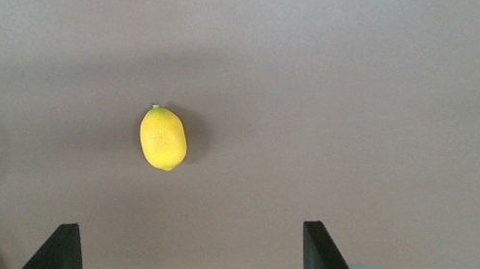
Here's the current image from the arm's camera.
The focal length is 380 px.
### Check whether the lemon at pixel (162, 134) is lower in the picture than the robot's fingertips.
no

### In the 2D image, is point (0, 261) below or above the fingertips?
below

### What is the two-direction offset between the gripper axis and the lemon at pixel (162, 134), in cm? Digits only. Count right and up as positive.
-6.0, -3.9

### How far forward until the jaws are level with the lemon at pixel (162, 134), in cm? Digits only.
33.7

